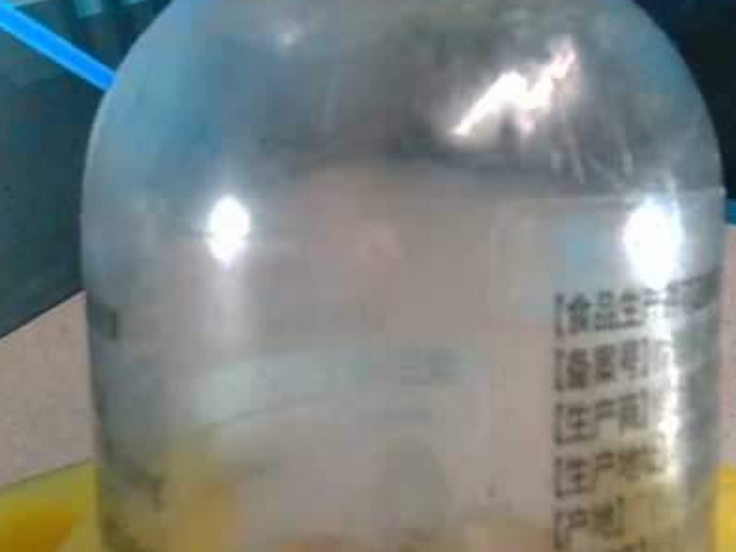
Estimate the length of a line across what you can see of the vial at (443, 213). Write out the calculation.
Physical span ≈ 5.1 cm
Endpoints: (83, 213), (723, 213)
Span in pixels = 723 - 83 = 640 px
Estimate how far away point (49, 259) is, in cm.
57.5
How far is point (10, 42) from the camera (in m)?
0.523
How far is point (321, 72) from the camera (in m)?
0.050
